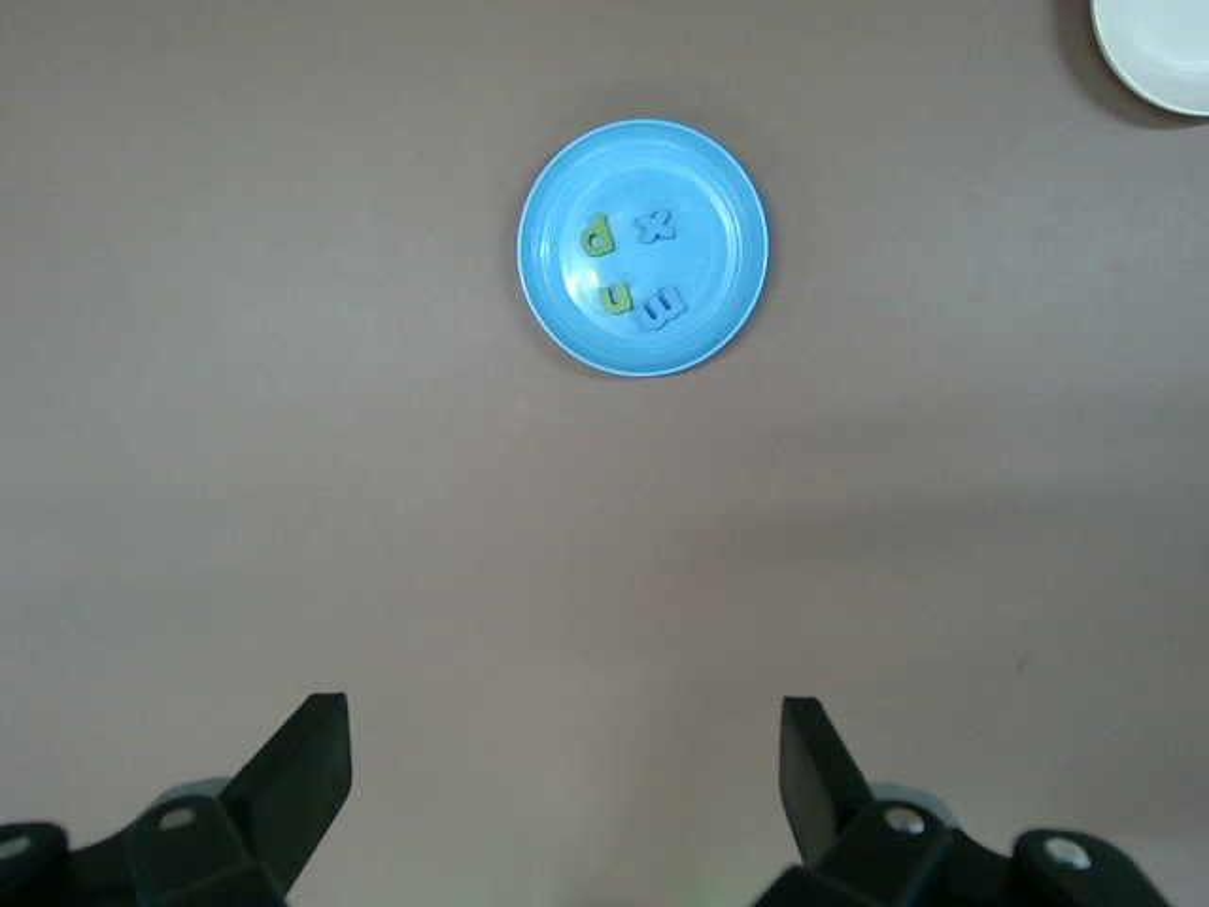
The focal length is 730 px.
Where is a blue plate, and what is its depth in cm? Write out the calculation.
Pixel: (645, 227)
Opposite edges: (643, 121), (643, 375)
Span in pixels = 375 - 121 = 254 px
Real span ≈ 19.8 cm
Distance = focal length × real span / span in pixels = 730 × 19.8 / 254 = 56.9 cm
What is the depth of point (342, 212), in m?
0.612
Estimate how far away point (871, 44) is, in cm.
57.8
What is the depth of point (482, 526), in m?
0.647
